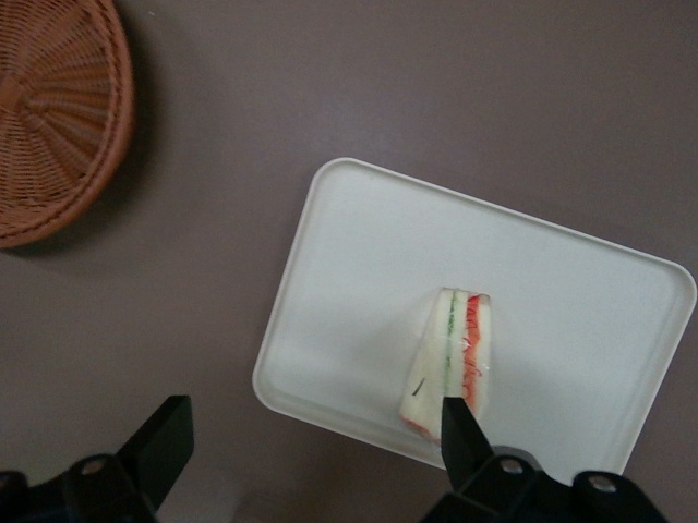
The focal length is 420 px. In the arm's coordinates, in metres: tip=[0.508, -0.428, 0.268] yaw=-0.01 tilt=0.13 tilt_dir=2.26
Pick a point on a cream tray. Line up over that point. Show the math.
Cream tray: pixel (360, 263)
Spot straight below the gripper: (360, 300)
Error right in the image ≈ 0.001 m
Error up in the image ≈ 0.038 m
Image right, in the arm's axes = (cos(yaw), sin(yaw)) = (cos(-0.01), sin(-0.01)) = (1.000, -0.010)
Image up, in the arm's axes = (-sin(yaw), cos(yaw)) = (0.010, 1.000)
Move = error right × image right + error up × image up = 0.001 × (1.000, -0.010) + 0.038 × (0.010, 1.000) = (0.001, 0.038) m
New position = tip + move = (0.508, -0.428) + (0.001, 0.038) = (0.509, -0.390) m
Length of the move = √(0.001² + 0.038²) = 0.038 m
Lined up to begin with (within 0.02 m)? 0.038 ≥ 0.02, so no
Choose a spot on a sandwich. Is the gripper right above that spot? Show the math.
Sandwich: pixel (453, 355)
Spot straight below the gripper: (360, 300)
Error right in the image ≈ 0.084 m
Error up in the image ≈ -0.040 m
Image right, in the arm's axes = (cos(yaw), sin(yaw)) = (cos(-0.01), sin(-0.01)) = (1.000, -0.010)
Image up, in the arm's axes = (-sin(yaw), cos(yaw)) = (0.010, 1.000)
Move = error right × image right + error up × image up = 0.084 × (1.000, -0.010) + (-0.040) × (0.010, 1.000) = (0.084, -0.041) m
New position = tip + move = (0.508, -0.428) + (0.084, -0.041) = (0.592, -0.469) m
Length of the move = √(0.084² + (-0.041)²) = 0.093 m
Lined up (within 0.02 m)? 0.093 ≥ 0.02, so no
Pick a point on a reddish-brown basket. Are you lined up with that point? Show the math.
Reddish-brown basket: pixel (53, 109)
Spot straight below the gripper: (360, 300)
Error right in the image ≈ -0.299 m
Error up in the image ≈ 0.192 m
Image right, in the arm's axes = (cos(yaw), sin(yaw)) = (cos(-0.01), sin(-0.01)) = (1.000, -0.010)
Image up, in the arm's axes = (-sin(yaw), cos(yaw)) = (0.010, 1.000)
Move = error right × image right + error up × image up = -0.299 × (1.000, -0.010) + 0.192 × (0.010, 1.000) = (-0.297, 0.195) m
New position = tip + move = (0.508, -0.428) + (-0.297, 0.195) = (0.211, -0.233) m
Length of the move = √((-0.297)² + 0.195²) = 0.355 m
Lined up (within 0.02 m)? 0.355 ≥ 0.02, so no
